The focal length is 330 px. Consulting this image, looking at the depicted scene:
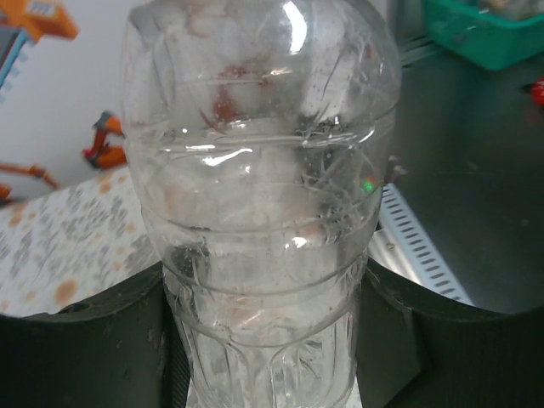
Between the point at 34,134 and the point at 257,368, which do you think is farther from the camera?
the point at 34,134

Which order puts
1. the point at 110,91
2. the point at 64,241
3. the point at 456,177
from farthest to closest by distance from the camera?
the point at 110,91 → the point at 64,241 → the point at 456,177

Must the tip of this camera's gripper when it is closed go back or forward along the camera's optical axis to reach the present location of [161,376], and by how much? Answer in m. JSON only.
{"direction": "back", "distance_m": 0.053}

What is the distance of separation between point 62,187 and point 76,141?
14.7 cm

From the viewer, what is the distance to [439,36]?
697 mm

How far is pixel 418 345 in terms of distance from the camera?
65 millimetres

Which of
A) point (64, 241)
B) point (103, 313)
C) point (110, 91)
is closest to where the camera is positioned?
point (103, 313)

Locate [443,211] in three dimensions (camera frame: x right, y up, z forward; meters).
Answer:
(0.252, -0.009, 0.477)

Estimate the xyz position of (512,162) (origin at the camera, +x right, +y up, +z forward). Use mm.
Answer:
(369, 63, 498)

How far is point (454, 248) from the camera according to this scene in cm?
44.1

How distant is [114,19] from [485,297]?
0.698 meters

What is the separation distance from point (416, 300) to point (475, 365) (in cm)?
2.8

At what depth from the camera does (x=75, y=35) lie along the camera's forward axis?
56.7 centimetres

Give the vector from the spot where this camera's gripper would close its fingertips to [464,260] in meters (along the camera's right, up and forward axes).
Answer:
(0.253, -0.054, 0.280)

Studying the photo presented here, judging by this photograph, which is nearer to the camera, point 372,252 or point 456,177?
point 372,252

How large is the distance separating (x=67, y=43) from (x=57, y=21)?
36 mm

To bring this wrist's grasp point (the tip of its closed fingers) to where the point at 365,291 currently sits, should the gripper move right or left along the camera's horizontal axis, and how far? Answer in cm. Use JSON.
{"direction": "right", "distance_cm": 3.0}

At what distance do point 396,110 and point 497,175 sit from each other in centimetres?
21.3

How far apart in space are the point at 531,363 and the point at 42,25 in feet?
2.365

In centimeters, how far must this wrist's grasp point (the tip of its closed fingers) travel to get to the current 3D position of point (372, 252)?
35.1

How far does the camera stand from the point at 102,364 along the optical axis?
0.065 meters

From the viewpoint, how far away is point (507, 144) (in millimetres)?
519

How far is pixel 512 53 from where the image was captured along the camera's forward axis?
59.1 cm

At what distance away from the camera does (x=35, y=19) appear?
0.537 m

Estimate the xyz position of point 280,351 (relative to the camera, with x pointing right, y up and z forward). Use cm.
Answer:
(0.3, -3.5, 7.8)

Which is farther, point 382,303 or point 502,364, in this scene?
point 382,303

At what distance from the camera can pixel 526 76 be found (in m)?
0.598
